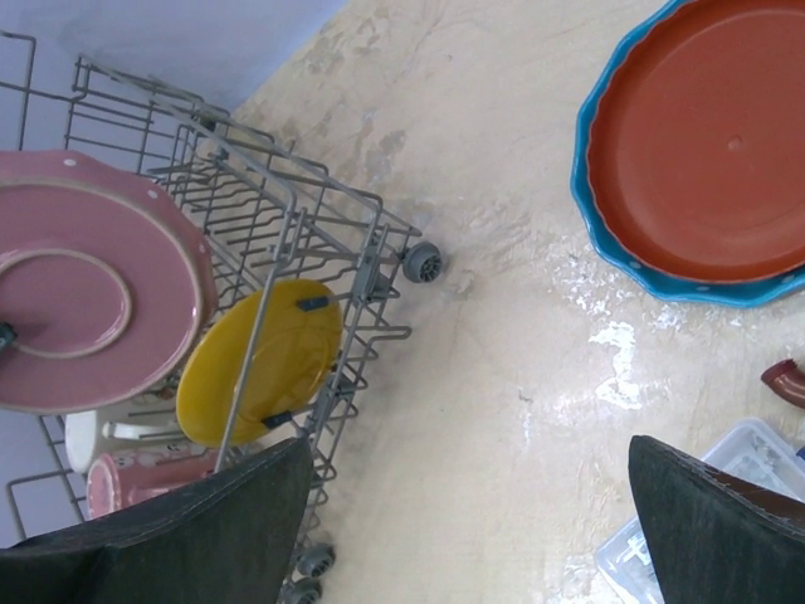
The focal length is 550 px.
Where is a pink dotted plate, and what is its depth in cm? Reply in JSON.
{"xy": [69, 252], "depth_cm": 34.7}
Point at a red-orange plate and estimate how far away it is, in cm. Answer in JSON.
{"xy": [759, 120], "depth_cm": 31.5}
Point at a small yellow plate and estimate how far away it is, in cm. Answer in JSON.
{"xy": [296, 351], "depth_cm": 41.3}
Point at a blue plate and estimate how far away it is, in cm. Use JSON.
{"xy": [743, 295], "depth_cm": 30.3}
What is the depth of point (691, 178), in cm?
33.7
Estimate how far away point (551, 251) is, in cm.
41.1
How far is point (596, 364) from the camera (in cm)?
38.5
